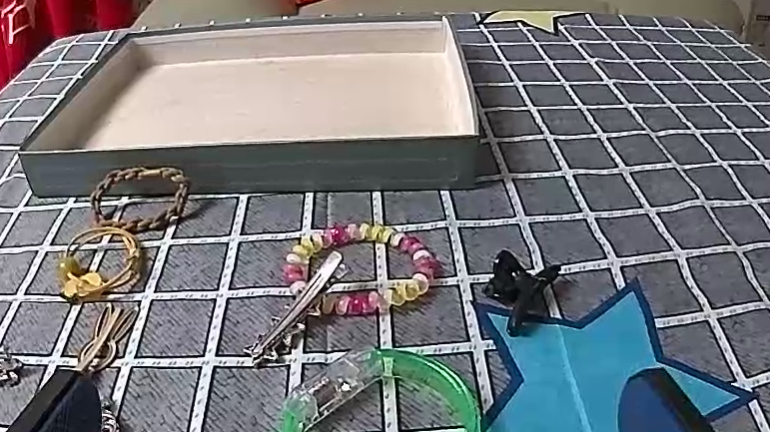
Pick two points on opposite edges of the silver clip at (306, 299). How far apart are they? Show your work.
Physical span ≈ 6.4 cm
Edge pixels: (253, 365), (342, 256)
Span in the image = sqrt((342 - 253)^2 + (365 - 256)^2) = 141 px
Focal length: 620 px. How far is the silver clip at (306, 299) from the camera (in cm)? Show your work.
Depth = focal length * physical span / span in the image = 620 * 6.4 / 141 = 28.1 cm
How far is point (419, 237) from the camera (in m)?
0.324
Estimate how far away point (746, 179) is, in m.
0.350
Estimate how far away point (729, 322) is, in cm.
25.5
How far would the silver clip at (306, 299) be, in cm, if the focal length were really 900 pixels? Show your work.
Depth = focal length * physical span / span in the image = 900 * 6.4 / 141 = 40.9 cm
